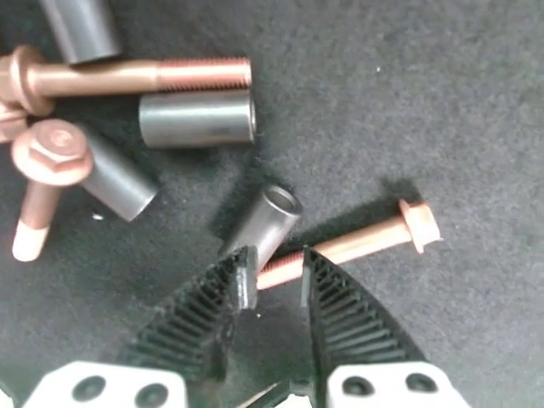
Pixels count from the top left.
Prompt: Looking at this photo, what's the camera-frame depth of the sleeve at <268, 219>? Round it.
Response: 14 centimetres

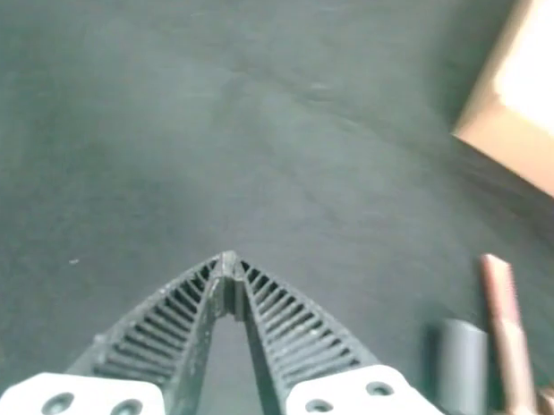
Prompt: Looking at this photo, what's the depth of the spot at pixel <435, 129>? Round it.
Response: 20 centimetres

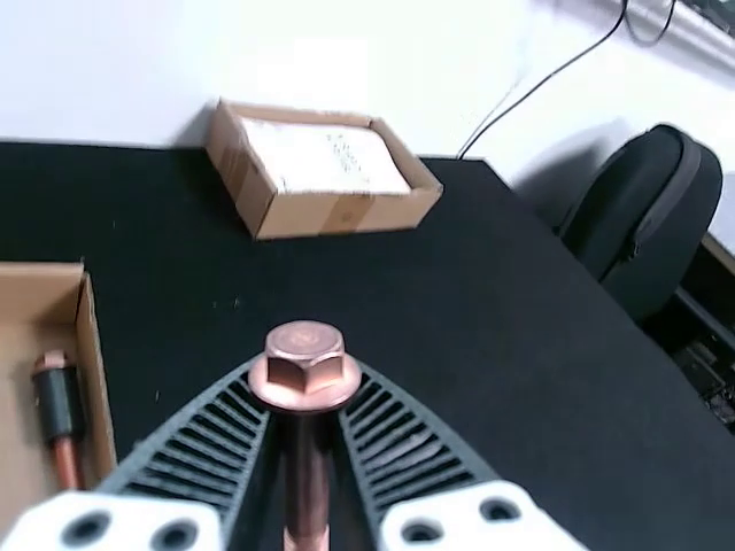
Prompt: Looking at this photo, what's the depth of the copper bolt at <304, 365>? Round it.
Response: 10 centimetres

